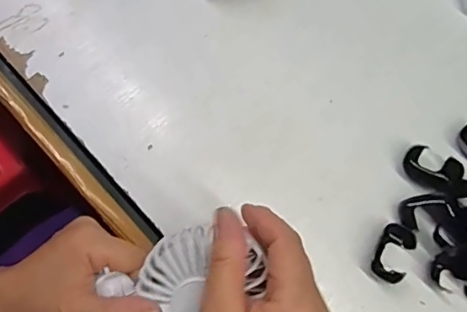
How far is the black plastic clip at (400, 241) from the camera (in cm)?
37.2
